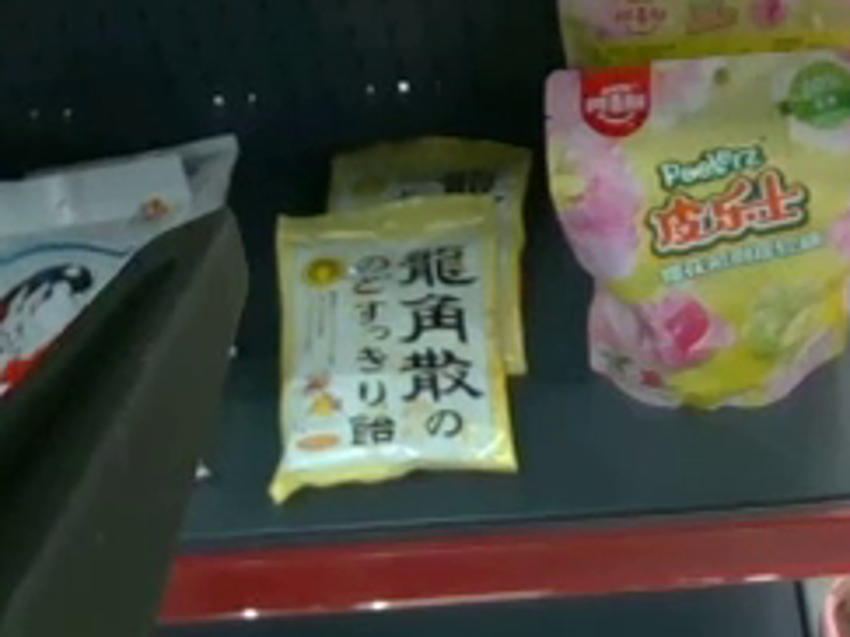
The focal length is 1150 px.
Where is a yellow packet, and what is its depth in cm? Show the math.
Pixel: (390, 271)
Edges: (283, 354), (496, 341)
Size in pixels = sqrt((496 - 283)**2 + (354 - 341)**2) = 213 px
True size ~ 12.0 cm
Distance = focal length * true size / size in pixels = 1150 * 12.0 / 213 = 64.8 cm
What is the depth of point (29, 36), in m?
0.710
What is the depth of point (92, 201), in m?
0.680
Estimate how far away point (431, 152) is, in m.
0.743
